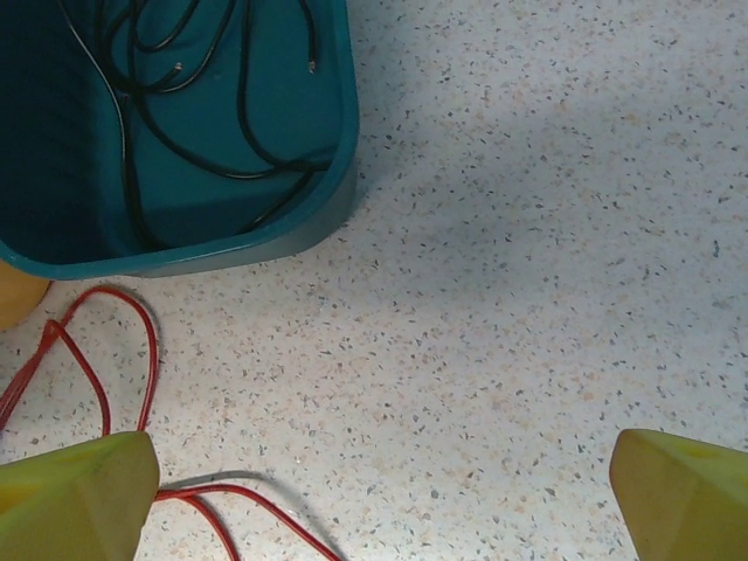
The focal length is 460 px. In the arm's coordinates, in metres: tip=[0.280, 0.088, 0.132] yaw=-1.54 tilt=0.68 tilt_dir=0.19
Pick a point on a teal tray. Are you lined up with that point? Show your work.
Teal tray: at (66, 228)
Where the gripper would land if lowered straight down: (414, 414)
Offset right in the image ≈ -0.163 m
Offset up in the image ≈ 0.087 m
Image right, in the arm's axes = (cos(yaw), sin(yaw)) = (cos(-1.54), sin(-1.54)) = (0.031, -1.000)
Image up, in the arm's axes = (-sin(yaw), cos(yaw)) = (1.000, 0.031)
Move = offset right × image right + offset up × image up = -0.163 × (0.031, -1.000) + 0.087 × (1.000, 0.031) = (0.082, 0.166) m
Target = tip + move = (0.280, 0.088) + (0.082, 0.166) = (0.362, 0.254) m
Distance to move = √(0.082² + 0.166²) = 0.185 m
Lined up (within 0.02 m)? 0.185 ≥ 0.02, so no
